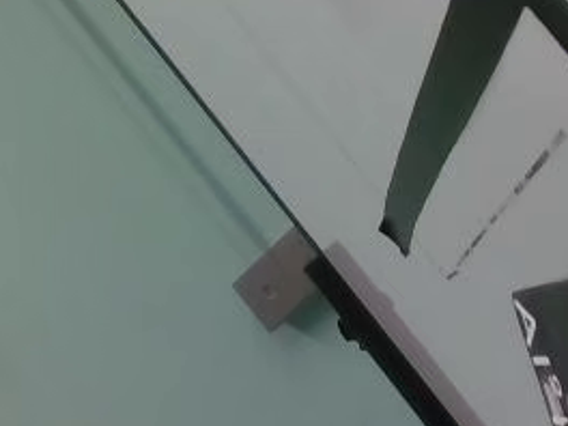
1. What distance is point [495, 37] from the camera at (m)? Digits only.
0.25
2. Roughly how far is point [52, 375] from point [153, 72] in the actual scene (m)? Digits only.
0.51
3. Compute the norm of the vector from point [325, 347] to point [495, 37]. Use m. Digits only.
1.48
4. At what distance from the camera does point [173, 181] appear (m)? Digits only.
1.77
5. Please report the distance between the lens and point [164, 261]. Use m. Digits only.
1.81
6. Which is the more distant of point [506, 183] and point [153, 72]?
point [153, 72]
7. Report the depth value at point [325, 347]. Use m. Digits only.
1.72
8. please estimate depth for point [52, 375]
Use m. Digits only.
1.97
